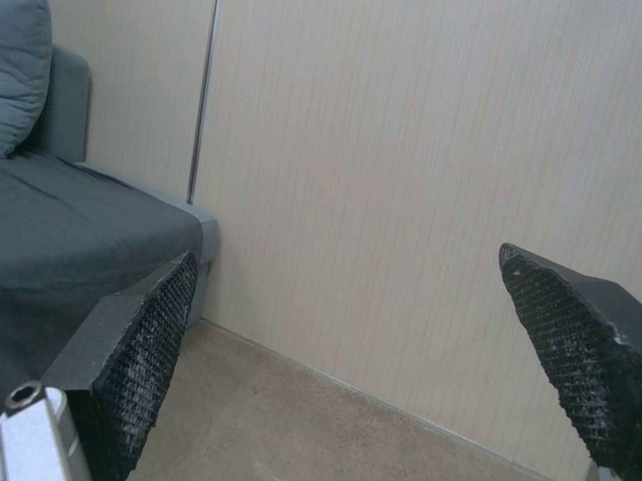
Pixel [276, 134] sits 108.6 centimeters from the camera.
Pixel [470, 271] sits 96.1 centimeters from the camera.
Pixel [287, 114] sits 106.9 centimeters from the camera.
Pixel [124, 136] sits 123.9 centimeters from the camera.
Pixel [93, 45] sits 122.9 centimeters from the camera.
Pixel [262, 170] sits 111.2 centimeters from the camera.
